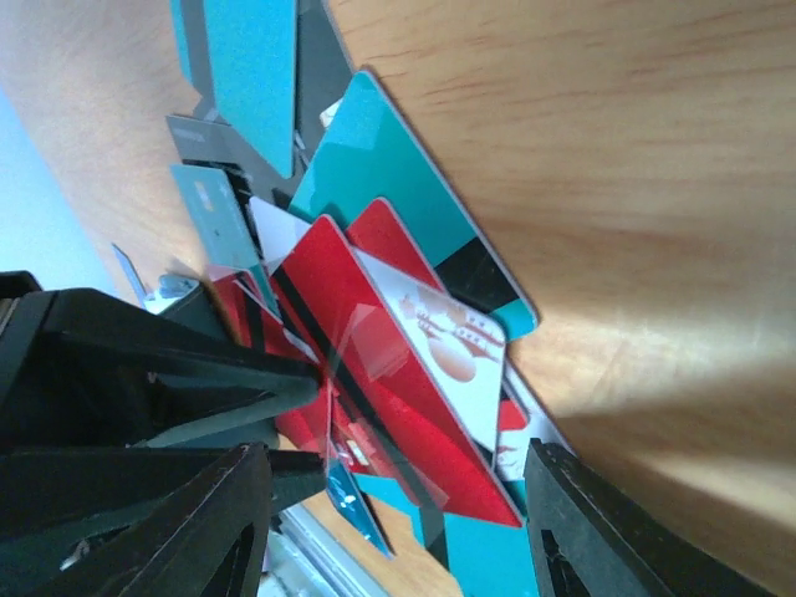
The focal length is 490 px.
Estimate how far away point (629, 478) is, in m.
0.081
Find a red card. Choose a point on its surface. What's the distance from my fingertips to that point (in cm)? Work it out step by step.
Where the fingertips would meet: at (397, 468), depth ≈ 9.5 cm
Red card: at (327, 292), depth ≈ 13.0 cm
Ahead = object depth − fingertip depth = 13.0 − 9.5 = 3.5 cm
Right of the fingertips ≈ -1.8 cm
Down from the fingertips ≈ -3.4 cm
Distance = √(ahead² + right² + down²) = √(3.5² + (-1.8)² + (-3.4)²) = 5.2 cm
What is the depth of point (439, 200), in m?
0.082
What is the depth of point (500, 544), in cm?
12.6
